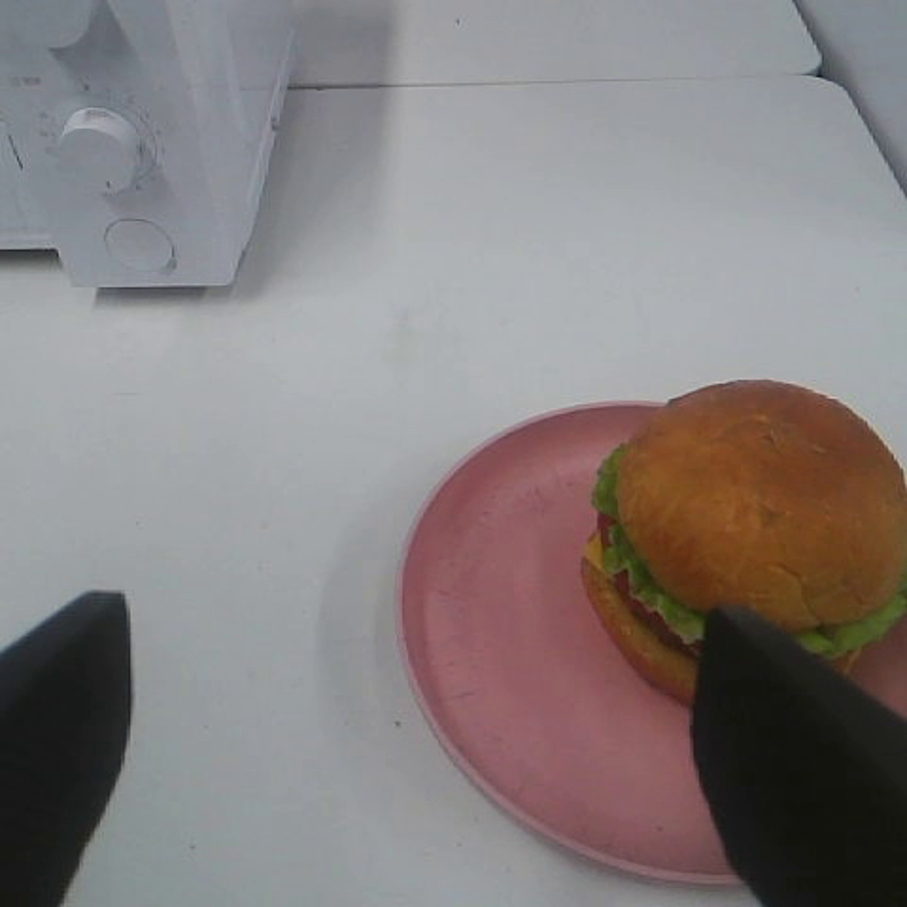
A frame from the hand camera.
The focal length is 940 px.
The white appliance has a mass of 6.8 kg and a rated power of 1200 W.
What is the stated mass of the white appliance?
6.8 kg
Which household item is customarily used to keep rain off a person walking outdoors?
An umbrella
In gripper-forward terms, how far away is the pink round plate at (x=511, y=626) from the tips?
22.8 cm
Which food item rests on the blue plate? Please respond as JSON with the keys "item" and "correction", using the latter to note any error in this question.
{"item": "burger", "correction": "The plate is pink, not blue."}
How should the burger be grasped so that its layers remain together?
Gently, by both sides, keeping it level.
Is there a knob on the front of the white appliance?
Yes, the white appliance has a knob on its front.
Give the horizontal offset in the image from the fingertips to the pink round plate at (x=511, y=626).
Right 4.0 cm
